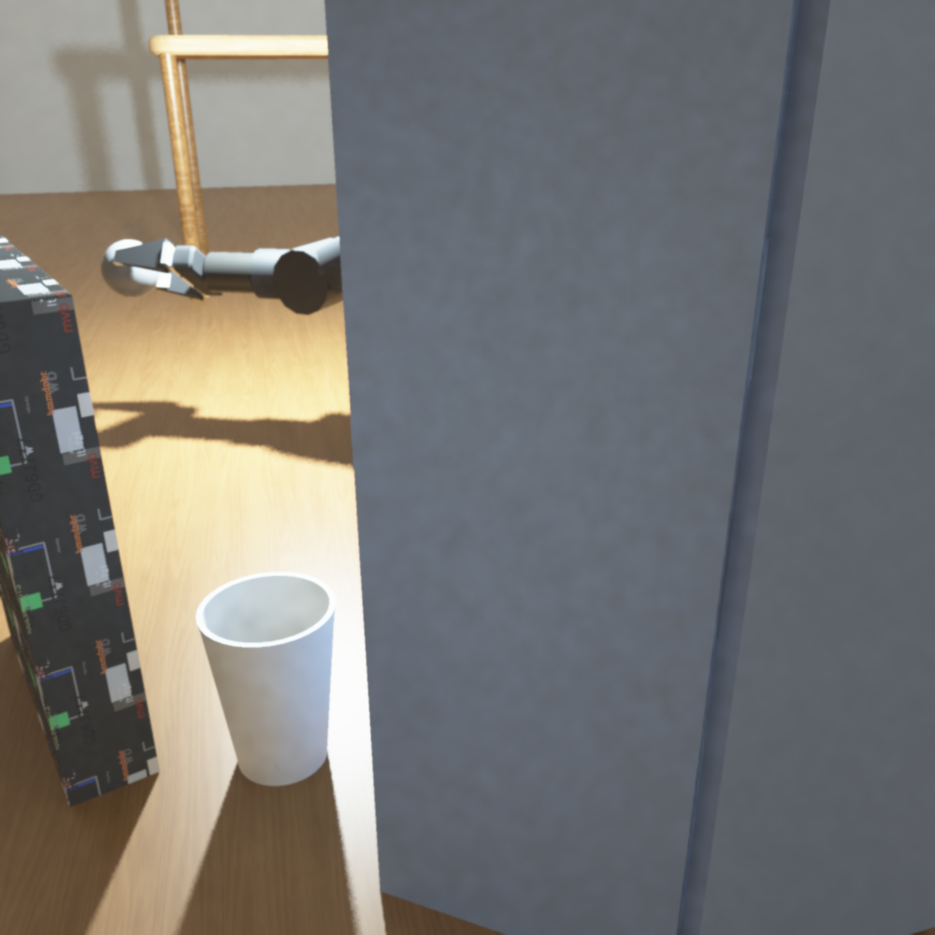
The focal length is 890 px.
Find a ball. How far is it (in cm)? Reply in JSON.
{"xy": [127, 275], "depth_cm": 100.5}
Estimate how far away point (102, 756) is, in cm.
52.3
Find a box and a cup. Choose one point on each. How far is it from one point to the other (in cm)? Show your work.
Box: at (64, 545), depth ≈ 46.9 cm
Cup: at (274, 675), depth ≈ 49.6 cm
Difference across the image ≈ 12.9 cm
Depth difference = 49.6 - 46.9 = 2.7 cm
Total distance = sqrt(difference across the image^2 + depth difference^2) = sqrt(12.9^2 + 2.7^2) = 13.2 cm
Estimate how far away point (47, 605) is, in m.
0.475
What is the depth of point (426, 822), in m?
0.435
